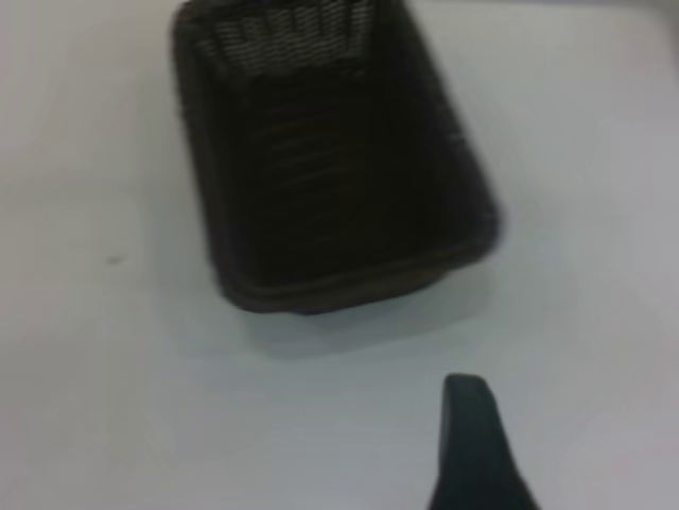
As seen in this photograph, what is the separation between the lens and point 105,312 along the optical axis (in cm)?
51.2

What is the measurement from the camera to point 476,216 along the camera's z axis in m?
0.424

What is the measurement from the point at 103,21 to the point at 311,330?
16.20 inches

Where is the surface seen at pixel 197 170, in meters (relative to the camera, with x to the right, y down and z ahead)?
(-0.094, -0.062, 0.447)

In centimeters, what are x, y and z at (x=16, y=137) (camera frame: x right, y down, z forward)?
(-29.2, -11.3, 60.0)

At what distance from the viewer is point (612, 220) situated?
0.546 meters

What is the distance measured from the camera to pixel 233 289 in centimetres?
40.6

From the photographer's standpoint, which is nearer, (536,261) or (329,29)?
(536,261)

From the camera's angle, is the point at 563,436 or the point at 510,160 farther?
the point at 510,160

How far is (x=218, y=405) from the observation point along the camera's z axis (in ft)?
1.557

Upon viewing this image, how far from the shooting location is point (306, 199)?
0.555 meters

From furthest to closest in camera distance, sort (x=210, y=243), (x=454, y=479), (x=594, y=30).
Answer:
(x=594, y=30) → (x=210, y=243) → (x=454, y=479)

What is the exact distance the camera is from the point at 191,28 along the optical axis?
1.732 feet

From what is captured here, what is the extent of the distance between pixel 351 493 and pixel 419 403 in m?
0.080

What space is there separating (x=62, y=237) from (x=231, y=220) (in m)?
0.189

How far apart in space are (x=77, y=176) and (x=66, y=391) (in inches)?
7.80

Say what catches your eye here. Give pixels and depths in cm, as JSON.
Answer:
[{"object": "black basket", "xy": [319, 160], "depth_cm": 57.5}]

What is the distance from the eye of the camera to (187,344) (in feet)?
1.633
